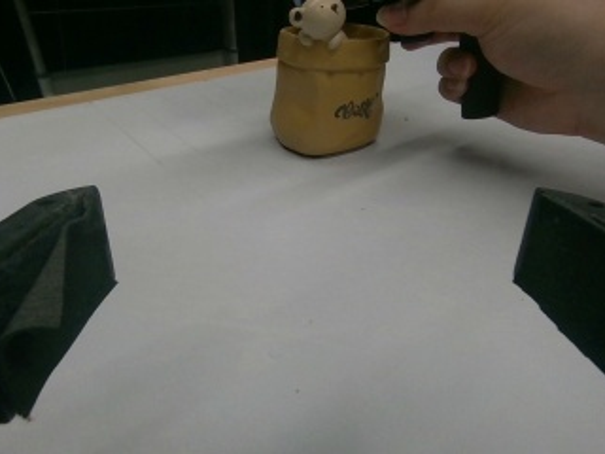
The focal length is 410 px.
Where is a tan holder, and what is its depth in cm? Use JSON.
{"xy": [328, 108], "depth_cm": 27.3}
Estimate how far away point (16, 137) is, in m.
0.315
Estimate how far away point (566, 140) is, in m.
0.331
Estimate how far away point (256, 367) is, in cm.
15.4
